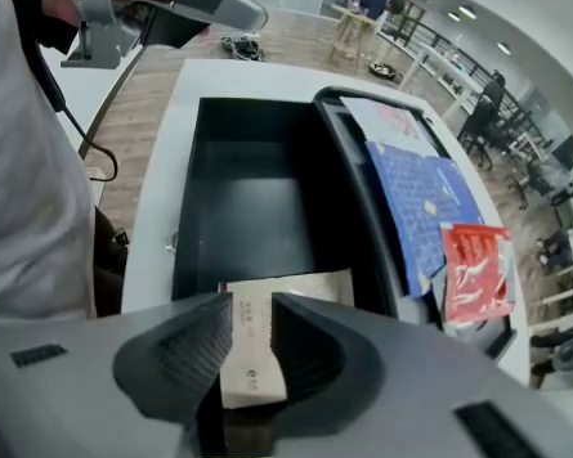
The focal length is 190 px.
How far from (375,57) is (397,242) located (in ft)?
13.48

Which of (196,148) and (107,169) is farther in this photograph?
(107,169)

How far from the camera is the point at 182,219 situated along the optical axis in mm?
93

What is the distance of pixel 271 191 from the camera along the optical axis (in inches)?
6.77

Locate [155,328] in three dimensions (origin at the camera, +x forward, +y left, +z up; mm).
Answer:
(57, 45, -38)

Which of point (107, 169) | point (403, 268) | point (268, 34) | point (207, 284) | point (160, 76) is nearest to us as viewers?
point (403, 268)

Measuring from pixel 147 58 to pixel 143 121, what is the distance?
4.041 feet

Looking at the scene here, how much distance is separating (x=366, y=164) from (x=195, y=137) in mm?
120

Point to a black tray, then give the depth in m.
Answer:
(240, 185), 0.166 m

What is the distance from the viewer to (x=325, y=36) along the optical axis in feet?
8.05

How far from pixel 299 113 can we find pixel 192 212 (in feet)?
0.43

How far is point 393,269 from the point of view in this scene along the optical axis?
0.10m

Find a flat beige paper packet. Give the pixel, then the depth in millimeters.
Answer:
(310, 287), 140 millimeters

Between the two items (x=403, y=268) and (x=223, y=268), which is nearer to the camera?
(x=403, y=268)

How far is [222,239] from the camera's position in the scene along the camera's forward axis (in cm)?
14.7

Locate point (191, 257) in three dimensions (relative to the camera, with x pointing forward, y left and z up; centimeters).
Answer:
(11.5, 6.0, -2.0)

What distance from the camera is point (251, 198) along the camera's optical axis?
0.17 meters

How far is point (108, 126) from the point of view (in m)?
0.92

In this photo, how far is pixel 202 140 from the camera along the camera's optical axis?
0.463ft
